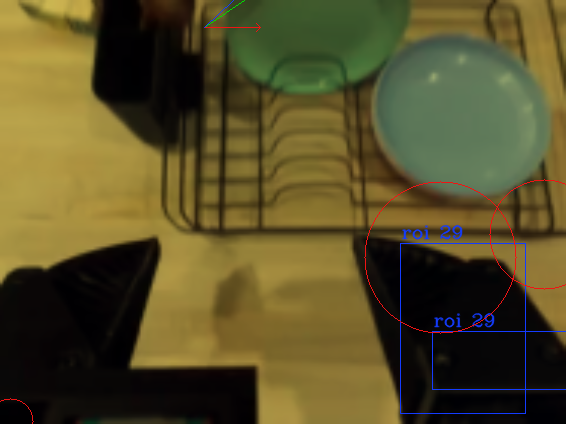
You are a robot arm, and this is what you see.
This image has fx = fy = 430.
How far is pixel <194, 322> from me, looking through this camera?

16.9 in

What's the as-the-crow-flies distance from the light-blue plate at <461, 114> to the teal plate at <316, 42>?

6.6 in

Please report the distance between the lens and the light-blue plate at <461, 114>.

18.1 in

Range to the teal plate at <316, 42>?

17.8 in

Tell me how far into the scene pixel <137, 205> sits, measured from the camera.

17.8 in

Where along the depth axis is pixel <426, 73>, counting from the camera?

18.3 in

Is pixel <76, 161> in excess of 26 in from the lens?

no

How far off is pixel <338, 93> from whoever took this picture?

19.7 in

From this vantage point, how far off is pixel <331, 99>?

19.6 in

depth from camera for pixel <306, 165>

18.8 in

